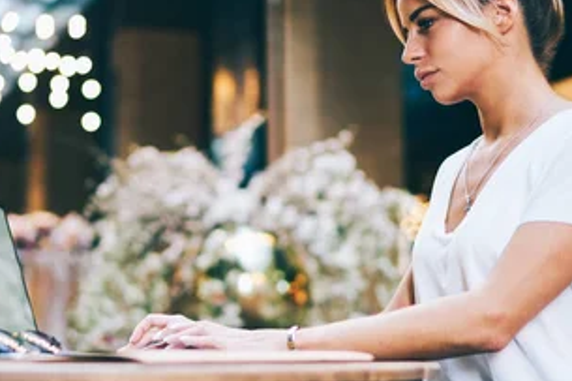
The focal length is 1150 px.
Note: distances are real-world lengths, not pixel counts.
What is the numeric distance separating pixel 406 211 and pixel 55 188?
11.8 metres

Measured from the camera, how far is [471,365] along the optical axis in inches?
60.4

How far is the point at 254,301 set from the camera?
7.34 metres

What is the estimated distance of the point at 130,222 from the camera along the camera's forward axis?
7583mm

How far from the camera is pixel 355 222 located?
24.8 feet

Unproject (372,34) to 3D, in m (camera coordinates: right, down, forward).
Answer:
(0.78, -1.42, 10.53)

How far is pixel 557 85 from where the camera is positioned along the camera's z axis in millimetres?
8797

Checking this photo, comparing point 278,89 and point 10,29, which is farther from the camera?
point 10,29

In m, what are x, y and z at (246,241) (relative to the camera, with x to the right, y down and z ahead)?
(-0.25, 0.32, 7.34)

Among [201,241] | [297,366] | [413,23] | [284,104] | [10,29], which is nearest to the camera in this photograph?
[297,366]

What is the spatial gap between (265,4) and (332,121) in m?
1.62

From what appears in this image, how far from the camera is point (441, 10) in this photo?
5.15 ft

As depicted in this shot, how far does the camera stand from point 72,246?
613 inches

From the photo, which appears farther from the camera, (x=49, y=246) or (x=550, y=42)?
(x=49, y=246)

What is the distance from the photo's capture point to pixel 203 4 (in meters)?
14.2

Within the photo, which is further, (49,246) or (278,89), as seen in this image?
(49,246)

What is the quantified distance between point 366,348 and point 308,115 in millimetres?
8856

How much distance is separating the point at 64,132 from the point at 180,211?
1161cm

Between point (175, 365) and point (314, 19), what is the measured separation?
365 inches

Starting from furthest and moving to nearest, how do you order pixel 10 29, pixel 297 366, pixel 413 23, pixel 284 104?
pixel 10 29, pixel 284 104, pixel 413 23, pixel 297 366

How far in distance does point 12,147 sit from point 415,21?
21.8 m

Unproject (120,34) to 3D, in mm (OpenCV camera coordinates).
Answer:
(-2162, -2042, 14963)

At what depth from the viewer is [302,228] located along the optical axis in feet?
24.4
